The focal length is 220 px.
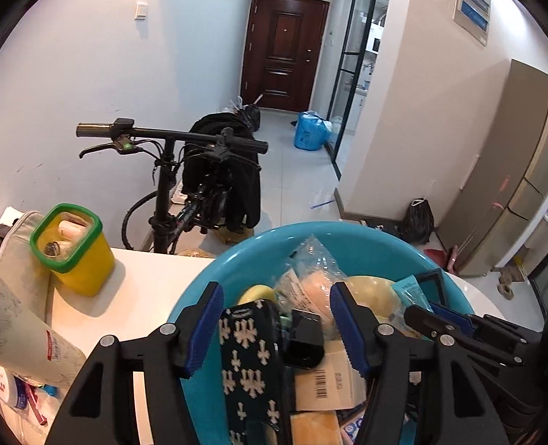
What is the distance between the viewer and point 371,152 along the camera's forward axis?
122.5 cm

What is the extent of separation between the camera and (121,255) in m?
0.29

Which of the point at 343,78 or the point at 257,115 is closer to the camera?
the point at 343,78

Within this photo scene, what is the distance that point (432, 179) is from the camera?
129.2cm

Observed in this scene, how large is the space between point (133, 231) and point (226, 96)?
2.20 m

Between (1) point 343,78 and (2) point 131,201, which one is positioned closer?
(2) point 131,201

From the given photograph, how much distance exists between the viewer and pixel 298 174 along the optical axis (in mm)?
1982

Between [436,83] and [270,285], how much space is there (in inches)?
56.91

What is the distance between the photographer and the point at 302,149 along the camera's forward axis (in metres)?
2.40

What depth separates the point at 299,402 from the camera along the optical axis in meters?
0.14

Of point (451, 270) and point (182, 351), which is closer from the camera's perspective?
point (182, 351)

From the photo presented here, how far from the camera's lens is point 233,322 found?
17.6 centimetres

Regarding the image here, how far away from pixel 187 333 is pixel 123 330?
23.1 cm

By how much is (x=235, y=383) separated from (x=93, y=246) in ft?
0.77

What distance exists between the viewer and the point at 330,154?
7.712 feet

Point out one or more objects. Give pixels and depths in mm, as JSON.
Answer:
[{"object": "blue basin", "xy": [353, 237], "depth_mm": 259}, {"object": "small black box", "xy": [306, 340], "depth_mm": 140}, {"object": "bicycle", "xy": [163, 192], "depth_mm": 521}]

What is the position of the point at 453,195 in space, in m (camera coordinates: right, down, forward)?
(1.463, -0.232, 1.362)

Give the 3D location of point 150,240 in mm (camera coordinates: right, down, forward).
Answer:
(-764, 106, 1219)
